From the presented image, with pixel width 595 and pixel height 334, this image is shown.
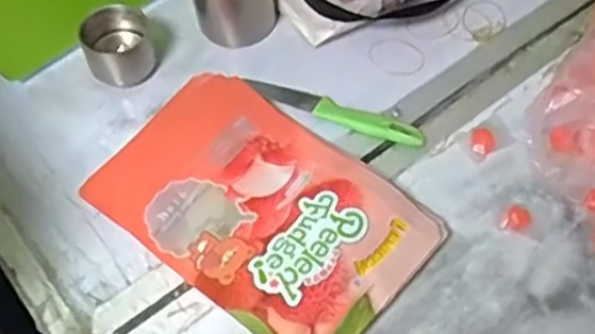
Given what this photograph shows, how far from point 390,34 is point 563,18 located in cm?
16.8

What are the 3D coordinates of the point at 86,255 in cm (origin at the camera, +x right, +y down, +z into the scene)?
(-17.2, 7.3, 61.0)

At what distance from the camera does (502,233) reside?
59.3 cm

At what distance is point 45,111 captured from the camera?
689 mm

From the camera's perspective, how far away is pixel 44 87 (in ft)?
2.315

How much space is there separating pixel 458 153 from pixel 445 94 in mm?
68

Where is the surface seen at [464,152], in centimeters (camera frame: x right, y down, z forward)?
(14.4, -1.2, 63.7)

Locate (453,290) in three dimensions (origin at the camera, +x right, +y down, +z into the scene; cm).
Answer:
(12.1, 9.6, 57.0)

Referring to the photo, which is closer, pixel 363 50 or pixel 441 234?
pixel 441 234

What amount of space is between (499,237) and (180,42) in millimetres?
354

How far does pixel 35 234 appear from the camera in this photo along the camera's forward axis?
2.048 ft

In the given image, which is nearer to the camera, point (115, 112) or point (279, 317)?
point (279, 317)

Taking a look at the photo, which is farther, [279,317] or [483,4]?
[483,4]

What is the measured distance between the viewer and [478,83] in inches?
26.87

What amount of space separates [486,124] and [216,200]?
9.66 inches

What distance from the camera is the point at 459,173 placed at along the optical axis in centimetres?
62.6

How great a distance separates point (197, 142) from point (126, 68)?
10.4 cm

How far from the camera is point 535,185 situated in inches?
24.16

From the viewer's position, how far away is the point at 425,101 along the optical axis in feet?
2.209

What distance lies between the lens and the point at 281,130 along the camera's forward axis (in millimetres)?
638

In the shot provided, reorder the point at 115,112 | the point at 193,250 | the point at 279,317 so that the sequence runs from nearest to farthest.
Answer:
the point at 279,317, the point at 193,250, the point at 115,112

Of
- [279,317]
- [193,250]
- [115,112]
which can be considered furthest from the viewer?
[115,112]

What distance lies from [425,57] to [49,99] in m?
0.353
